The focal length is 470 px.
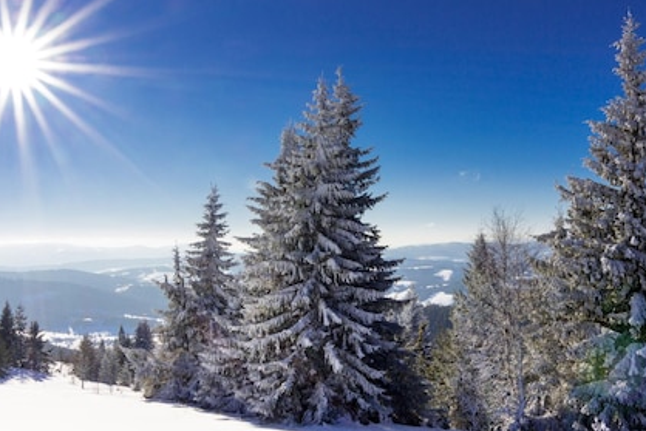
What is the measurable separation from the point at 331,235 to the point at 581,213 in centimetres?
897

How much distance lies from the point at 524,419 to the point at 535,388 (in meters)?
1.35

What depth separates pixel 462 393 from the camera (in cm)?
2845

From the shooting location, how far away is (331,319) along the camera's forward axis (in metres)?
16.9

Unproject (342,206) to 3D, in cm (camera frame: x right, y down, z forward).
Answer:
(79, -35, 1878)

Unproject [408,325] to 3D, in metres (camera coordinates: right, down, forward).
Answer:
(7.47, 9.56, 40.23)

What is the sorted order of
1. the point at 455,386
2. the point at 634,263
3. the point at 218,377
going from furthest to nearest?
1. the point at 455,386
2. the point at 218,377
3. the point at 634,263

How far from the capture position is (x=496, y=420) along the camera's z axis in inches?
692

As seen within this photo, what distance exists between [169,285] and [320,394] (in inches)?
440

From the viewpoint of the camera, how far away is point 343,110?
1981 cm

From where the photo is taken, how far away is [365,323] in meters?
18.1

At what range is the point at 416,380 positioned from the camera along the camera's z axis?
1939 centimetres

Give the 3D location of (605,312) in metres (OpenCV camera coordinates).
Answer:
(9.18, 3.17, 14.62)

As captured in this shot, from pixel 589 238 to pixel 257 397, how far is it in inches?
511

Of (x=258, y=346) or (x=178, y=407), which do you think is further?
(x=178, y=407)

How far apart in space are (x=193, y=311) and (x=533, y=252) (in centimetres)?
1615

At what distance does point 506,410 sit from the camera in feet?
53.5

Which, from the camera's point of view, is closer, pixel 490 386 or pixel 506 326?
pixel 506 326

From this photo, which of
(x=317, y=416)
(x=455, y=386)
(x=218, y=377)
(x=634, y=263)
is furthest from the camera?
(x=455, y=386)

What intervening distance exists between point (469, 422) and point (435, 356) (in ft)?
18.5

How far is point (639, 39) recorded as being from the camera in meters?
14.4

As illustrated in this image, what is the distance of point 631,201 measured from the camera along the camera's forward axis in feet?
46.5
